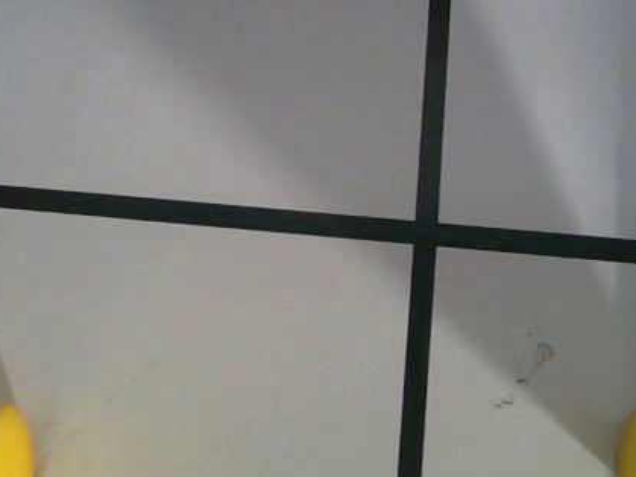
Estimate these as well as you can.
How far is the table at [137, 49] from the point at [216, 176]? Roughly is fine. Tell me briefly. About 1 inch apart.
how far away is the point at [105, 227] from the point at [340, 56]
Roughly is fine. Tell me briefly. Just about 2 inches.
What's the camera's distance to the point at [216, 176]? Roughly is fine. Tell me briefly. Looks like 4 inches.
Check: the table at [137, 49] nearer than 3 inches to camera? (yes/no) no
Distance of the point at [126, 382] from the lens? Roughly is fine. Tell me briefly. Around 4 inches.
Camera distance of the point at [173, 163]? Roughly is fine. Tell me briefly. 4 inches, roughly.
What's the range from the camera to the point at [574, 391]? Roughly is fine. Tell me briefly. Roughly 4 inches from the viewpoint.
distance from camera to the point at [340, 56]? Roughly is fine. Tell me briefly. About 4 inches.
